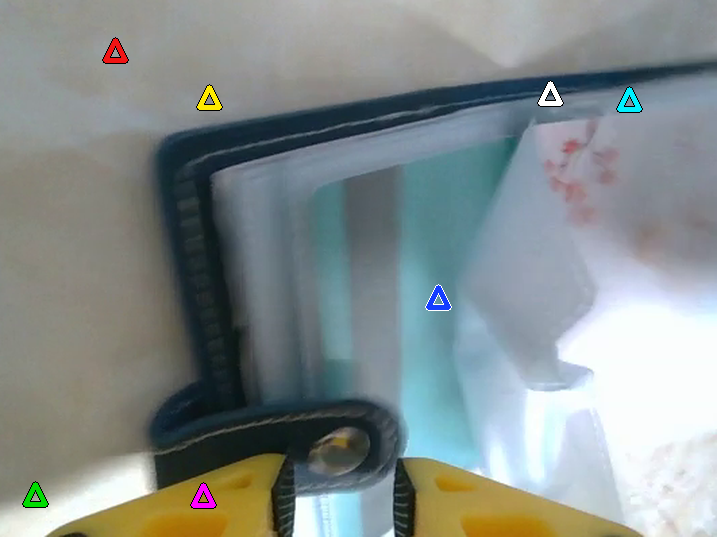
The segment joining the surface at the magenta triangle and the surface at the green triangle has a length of 3.6 cm.
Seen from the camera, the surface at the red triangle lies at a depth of 7.2 cm.
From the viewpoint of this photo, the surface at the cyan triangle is 13.0 cm away.
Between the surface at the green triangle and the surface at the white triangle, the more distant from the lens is the surface at the white triangle.
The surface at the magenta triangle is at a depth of 7.2 cm.
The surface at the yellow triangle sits 8.1 cm from the camera.
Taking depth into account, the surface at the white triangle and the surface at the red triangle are 9.1 cm apart.
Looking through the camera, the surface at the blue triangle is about 11.7 cm away.
